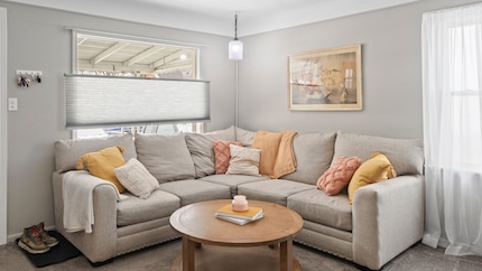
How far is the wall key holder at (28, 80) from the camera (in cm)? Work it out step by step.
Edge pixels: (15, 78), (42, 79)
Actual span ≈ 26.2 cm
Span in pixels = √((42 - 15)² + (79 - 78)²) = 27 px
Focal length ≈ 370 px
Depth = focal length × actual span / span in pixels = 370 × 26.2 / 27 = 359.0 cm
